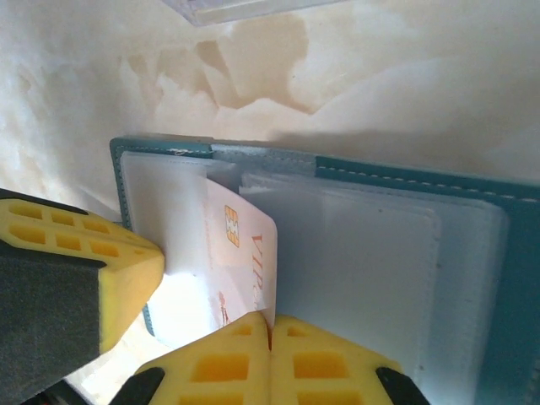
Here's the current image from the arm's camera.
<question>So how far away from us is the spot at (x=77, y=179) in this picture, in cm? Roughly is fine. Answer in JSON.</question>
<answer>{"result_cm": 18}</answer>
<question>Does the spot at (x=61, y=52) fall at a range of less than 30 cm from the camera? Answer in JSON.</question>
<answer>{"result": true}</answer>
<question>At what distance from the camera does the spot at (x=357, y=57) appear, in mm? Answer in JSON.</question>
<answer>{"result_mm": 82}</answer>
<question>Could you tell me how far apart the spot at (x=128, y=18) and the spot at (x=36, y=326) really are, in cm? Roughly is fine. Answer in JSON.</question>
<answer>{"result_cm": 11}</answer>
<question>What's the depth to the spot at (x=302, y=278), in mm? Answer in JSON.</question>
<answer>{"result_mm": 106}</answer>
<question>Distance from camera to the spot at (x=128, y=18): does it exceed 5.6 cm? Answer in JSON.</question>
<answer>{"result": true}</answer>
